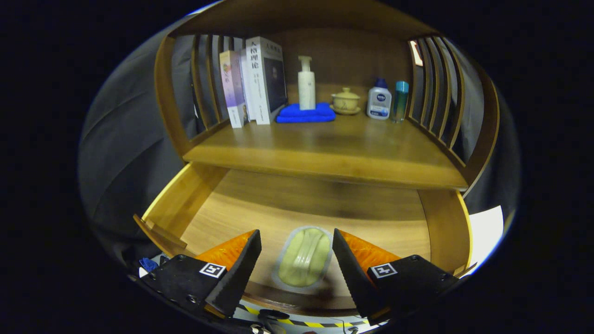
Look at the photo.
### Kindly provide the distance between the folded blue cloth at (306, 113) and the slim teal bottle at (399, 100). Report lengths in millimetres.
253mm.

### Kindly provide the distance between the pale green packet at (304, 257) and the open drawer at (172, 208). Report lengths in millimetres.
256mm.

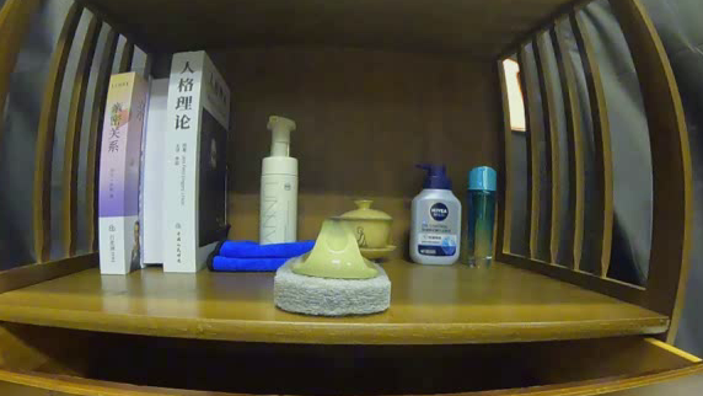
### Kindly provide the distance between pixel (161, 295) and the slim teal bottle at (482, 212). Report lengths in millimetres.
384mm.

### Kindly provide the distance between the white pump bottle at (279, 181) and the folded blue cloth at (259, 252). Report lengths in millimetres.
110mm.

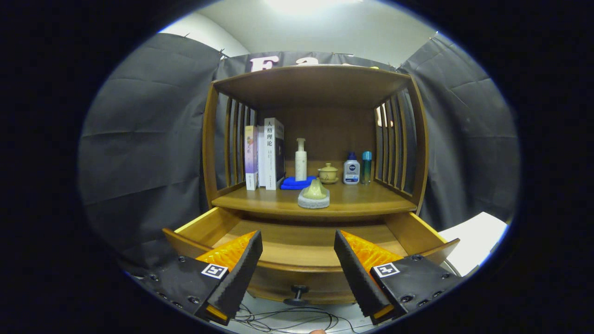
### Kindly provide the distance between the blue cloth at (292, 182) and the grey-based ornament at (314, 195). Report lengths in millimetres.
175mm.

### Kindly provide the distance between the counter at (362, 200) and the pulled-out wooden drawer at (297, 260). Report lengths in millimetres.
230mm.

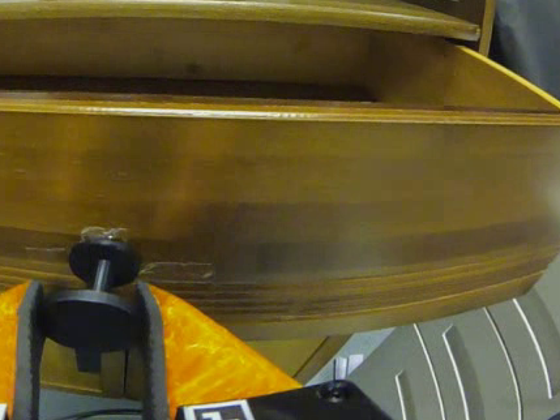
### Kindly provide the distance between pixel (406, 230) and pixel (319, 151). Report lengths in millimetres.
65mm.

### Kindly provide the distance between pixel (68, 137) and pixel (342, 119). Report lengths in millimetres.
87mm.

